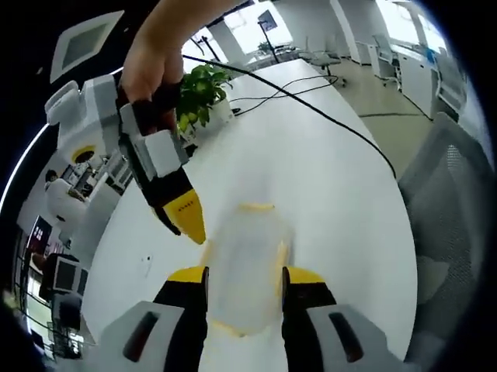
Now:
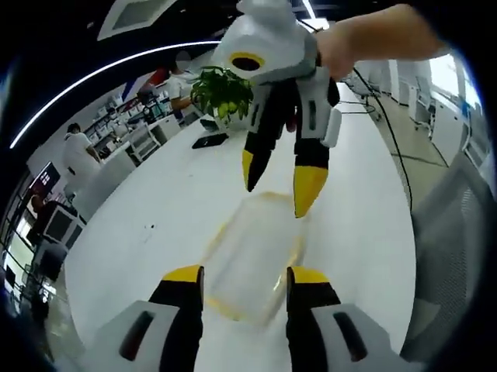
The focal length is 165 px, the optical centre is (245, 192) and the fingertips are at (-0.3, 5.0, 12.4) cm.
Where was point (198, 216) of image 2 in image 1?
[187, 239]
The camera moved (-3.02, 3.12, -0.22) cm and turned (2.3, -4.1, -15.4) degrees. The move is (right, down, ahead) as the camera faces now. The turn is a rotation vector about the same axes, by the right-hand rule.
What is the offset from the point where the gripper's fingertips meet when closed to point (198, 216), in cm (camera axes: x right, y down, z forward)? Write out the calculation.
In image 1: (187, 239)
Lens distortion: too large to triangulate
Depth by eye ≈ 36.6 cm
Right of the camera ≈ -10.9 cm
Down from the camera ≈ 5.6 cm
Offset = (right, down, depth) - fingertips = (-10.9, 5.6, 36.6) - (-0.3, 5.0, 12.4) = (-10.6, 0.6, 24.2) cm
Would closing now pinch that exact spot? no
